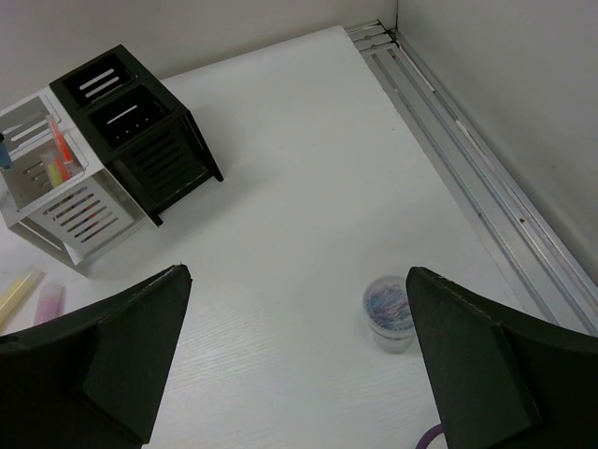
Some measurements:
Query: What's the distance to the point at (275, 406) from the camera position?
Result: About 14.1 inches
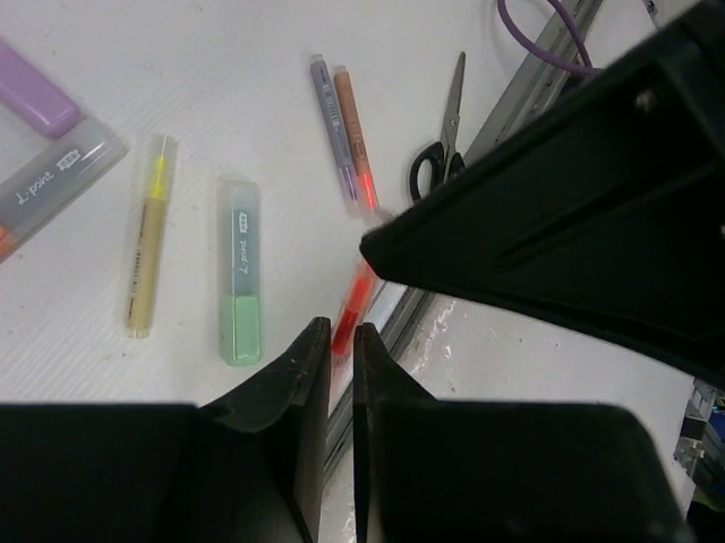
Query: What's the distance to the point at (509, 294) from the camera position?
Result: About 4.2 inches
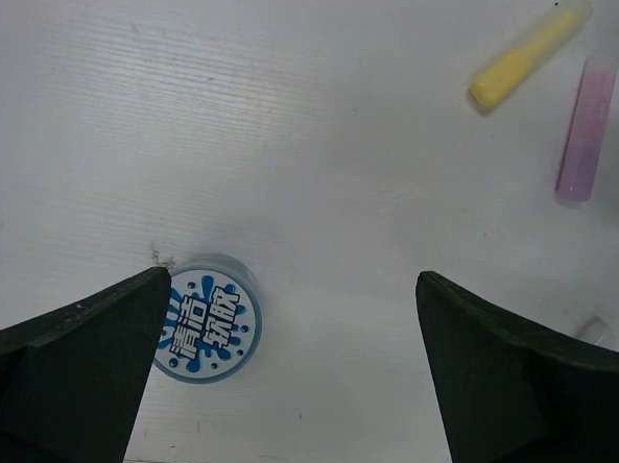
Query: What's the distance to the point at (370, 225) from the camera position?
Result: About 11.7 inches
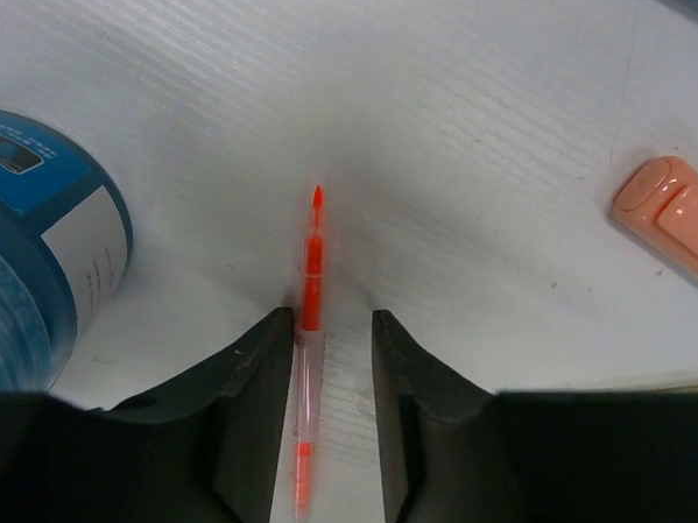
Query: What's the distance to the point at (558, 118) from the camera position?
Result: About 5.1 inches
